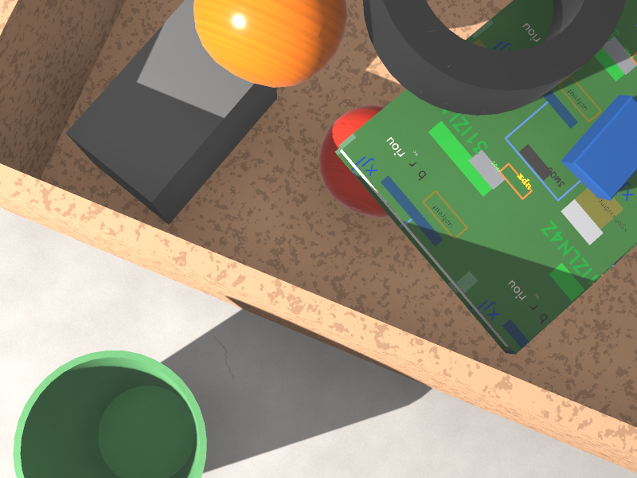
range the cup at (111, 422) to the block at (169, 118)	16 centimeters
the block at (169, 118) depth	43 centimeters
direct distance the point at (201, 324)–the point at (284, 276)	5 centimeters
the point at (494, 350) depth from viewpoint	47 centimeters
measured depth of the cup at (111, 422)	46 centimeters
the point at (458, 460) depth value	47 centimeters
